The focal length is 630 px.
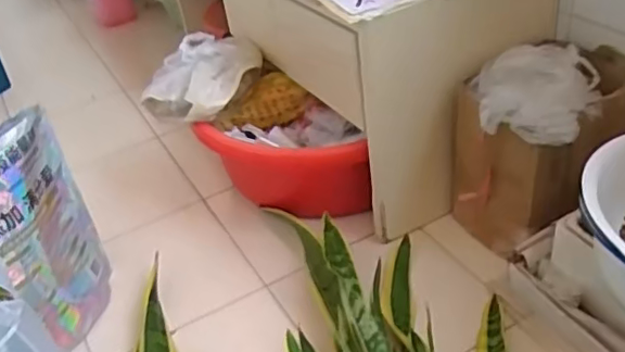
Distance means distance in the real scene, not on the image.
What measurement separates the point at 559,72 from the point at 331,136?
0.40 meters

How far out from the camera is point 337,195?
1.14 metres

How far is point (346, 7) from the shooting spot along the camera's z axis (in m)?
0.95

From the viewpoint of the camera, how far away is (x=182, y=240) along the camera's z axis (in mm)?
1193

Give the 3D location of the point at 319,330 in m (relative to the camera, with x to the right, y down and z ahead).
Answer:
(0.011, 0.234, 0.960)

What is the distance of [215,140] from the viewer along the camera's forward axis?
1.16 meters

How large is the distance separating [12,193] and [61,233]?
0.14 metres

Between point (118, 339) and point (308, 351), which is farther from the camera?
point (118, 339)

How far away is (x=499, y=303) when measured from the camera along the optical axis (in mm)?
985

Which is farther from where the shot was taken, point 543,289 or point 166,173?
point 166,173

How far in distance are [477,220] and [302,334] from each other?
1.214ft

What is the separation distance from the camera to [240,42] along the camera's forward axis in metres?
1.27

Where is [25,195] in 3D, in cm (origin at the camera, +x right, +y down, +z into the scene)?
(-42.4, 2.8, 93.7)

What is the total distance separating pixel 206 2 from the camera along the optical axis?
1.75 meters

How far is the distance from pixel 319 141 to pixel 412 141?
170 millimetres

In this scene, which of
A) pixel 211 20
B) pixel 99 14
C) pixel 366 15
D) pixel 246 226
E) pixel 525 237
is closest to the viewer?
pixel 366 15

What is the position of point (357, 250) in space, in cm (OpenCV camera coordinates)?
(8.0, 13.1, 112.2)

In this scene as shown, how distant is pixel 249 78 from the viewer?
47.87 inches

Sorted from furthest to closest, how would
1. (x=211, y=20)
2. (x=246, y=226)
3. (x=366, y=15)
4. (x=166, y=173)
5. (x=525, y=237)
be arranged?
(x=211, y=20), (x=166, y=173), (x=246, y=226), (x=525, y=237), (x=366, y=15)

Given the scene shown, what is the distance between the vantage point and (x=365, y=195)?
3.641 ft

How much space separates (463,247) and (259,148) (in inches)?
15.93

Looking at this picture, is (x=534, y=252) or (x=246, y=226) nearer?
(x=534, y=252)

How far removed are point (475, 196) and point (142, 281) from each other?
1.920ft
